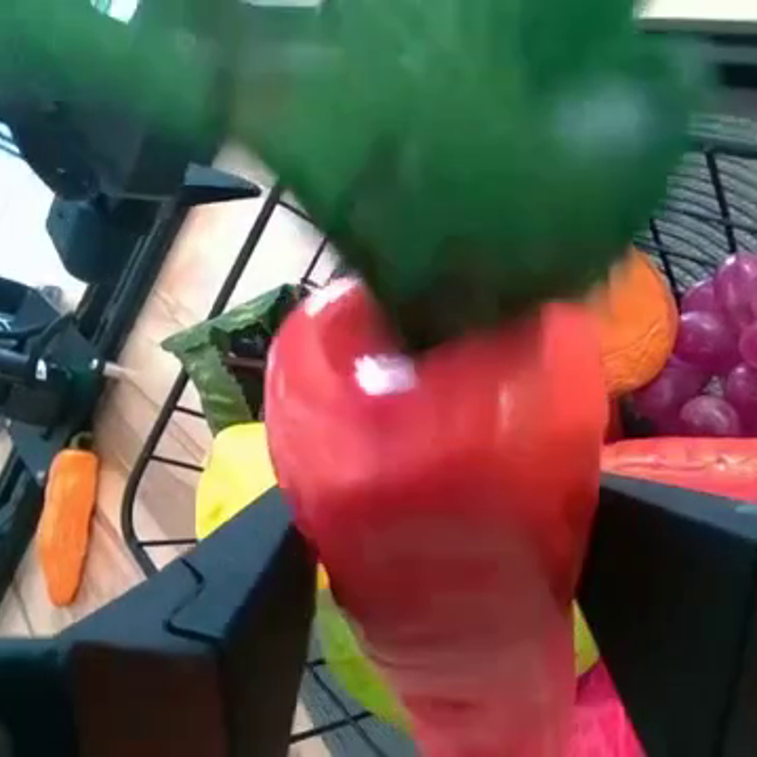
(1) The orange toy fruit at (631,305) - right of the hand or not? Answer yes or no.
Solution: Yes.
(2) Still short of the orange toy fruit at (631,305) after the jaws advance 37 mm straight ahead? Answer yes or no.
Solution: Yes.
